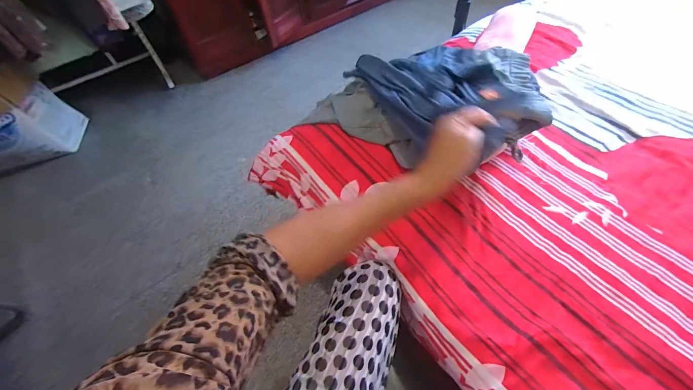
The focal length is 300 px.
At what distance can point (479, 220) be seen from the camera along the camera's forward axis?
0.54m

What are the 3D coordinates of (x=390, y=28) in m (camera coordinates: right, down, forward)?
(0.320, -1.217, 2.212)

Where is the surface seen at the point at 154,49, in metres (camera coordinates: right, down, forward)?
(-1.230, -0.934, 1.945)

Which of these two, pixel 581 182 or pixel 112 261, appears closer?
pixel 581 182

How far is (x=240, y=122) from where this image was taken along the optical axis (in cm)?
157.5

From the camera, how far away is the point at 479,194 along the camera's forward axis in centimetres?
56.1

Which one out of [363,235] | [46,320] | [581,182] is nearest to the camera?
[363,235]

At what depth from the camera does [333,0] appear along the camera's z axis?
1924 millimetres

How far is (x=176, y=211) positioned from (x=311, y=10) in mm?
1421

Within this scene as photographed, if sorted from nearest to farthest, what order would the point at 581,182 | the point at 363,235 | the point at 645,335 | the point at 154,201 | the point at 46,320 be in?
the point at 363,235
the point at 645,335
the point at 581,182
the point at 46,320
the point at 154,201

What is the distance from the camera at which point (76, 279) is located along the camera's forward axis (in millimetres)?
1140

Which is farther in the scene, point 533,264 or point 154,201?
point 154,201

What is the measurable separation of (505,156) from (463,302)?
0.979ft

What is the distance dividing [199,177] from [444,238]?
126.4cm

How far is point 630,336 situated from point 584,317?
0.06 meters

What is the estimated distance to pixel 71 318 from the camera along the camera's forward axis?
3.682 ft

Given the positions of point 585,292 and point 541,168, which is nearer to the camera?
point 585,292

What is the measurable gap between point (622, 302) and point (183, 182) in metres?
1.56

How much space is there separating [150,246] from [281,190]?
857 millimetres

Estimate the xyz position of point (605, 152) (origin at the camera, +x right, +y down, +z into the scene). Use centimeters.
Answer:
(51.6, -8.4, 60.4)

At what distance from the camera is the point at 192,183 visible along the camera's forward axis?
144.1 cm

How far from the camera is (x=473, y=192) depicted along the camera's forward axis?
563mm

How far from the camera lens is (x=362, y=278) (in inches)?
20.56
